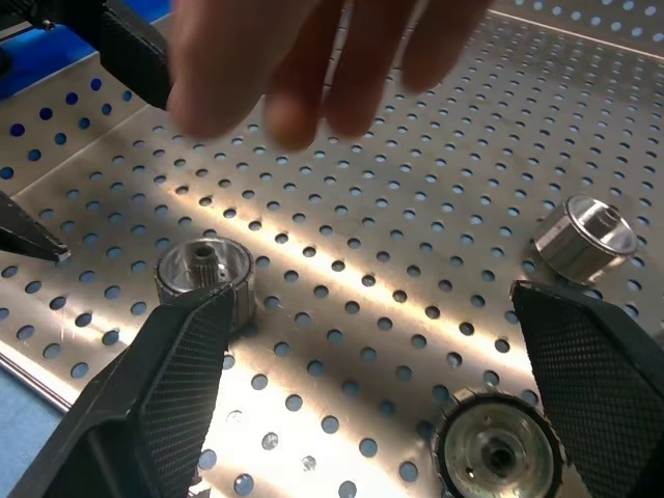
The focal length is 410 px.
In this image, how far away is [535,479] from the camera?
0.435 ft

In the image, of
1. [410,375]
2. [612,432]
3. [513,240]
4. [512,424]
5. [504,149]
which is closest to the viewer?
[612,432]

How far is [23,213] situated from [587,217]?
0.734 feet

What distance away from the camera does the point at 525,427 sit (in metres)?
0.137

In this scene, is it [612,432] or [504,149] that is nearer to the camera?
[612,432]

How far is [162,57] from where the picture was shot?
16.6cm

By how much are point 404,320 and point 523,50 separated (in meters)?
0.283

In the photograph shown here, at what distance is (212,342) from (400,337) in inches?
4.36

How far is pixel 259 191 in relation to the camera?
22.2 cm

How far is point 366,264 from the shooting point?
7.80 inches

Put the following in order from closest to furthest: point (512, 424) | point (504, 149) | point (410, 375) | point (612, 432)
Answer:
1. point (612, 432)
2. point (512, 424)
3. point (410, 375)
4. point (504, 149)

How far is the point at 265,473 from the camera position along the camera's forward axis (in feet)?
0.474

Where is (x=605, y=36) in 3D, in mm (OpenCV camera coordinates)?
(246, -181, 357)

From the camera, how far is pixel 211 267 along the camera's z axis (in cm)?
16.6

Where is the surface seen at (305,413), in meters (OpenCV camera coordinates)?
(-0.007, 0.064, 0.157)

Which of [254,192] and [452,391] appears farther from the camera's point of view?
[254,192]

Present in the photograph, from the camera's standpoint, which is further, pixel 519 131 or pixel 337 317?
pixel 519 131

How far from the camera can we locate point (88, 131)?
0.227 m

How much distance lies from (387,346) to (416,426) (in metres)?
0.033

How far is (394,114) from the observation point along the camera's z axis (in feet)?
0.894

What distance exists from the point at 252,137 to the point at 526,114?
18.8 centimetres

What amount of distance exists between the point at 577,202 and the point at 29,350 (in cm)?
24.8

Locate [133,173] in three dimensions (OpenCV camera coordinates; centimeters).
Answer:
(-10.2, -3.8, 22.3)
